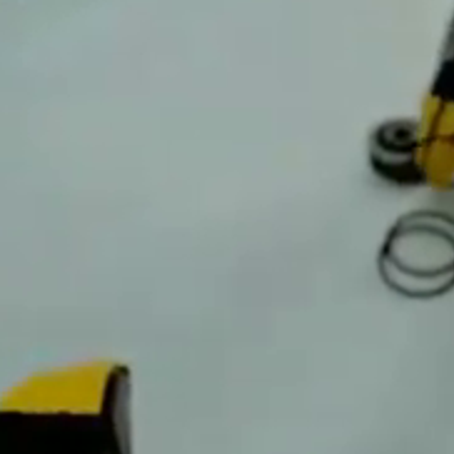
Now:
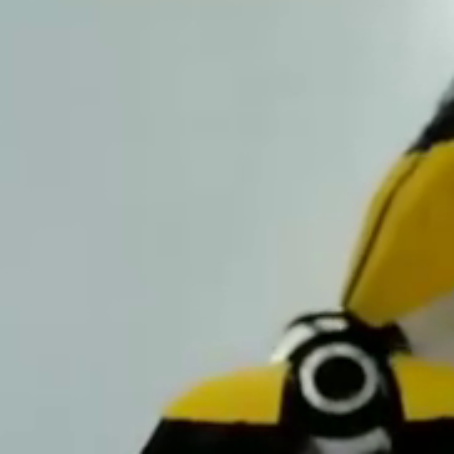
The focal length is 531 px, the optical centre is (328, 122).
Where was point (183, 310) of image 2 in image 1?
[345, 121]
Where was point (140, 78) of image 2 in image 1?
[330, 27]
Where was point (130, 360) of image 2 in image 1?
[317, 137]
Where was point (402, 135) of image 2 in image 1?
out of view
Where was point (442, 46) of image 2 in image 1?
out of view
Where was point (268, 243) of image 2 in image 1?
[390, 101]
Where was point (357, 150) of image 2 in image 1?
hidden
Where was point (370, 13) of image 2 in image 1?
out of view
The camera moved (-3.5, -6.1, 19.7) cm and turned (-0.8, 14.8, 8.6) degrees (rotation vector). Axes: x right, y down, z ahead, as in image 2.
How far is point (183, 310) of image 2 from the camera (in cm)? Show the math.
Same point in image 1: (345, 121)
Lens distortion: too large to triangulate
Depth by eye ≈ 15.9 cm
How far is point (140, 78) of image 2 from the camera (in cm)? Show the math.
Same point in image 1: (330, 27)
Lens distortion: too large to triangulate
Depth by eye ≈ 26.9 cm
